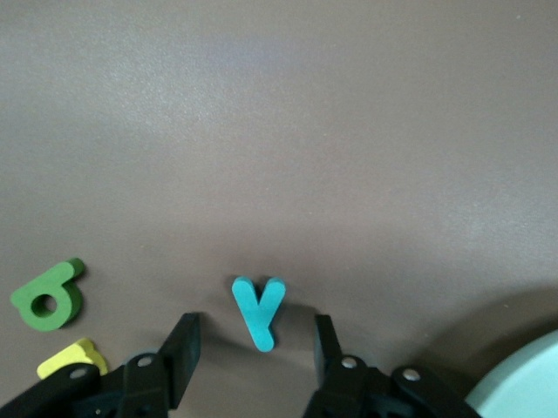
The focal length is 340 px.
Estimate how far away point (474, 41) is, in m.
0.15
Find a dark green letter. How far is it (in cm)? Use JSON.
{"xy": [49, 297], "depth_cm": 15.6}
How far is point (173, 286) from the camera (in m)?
0.16
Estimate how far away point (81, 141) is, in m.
0.15
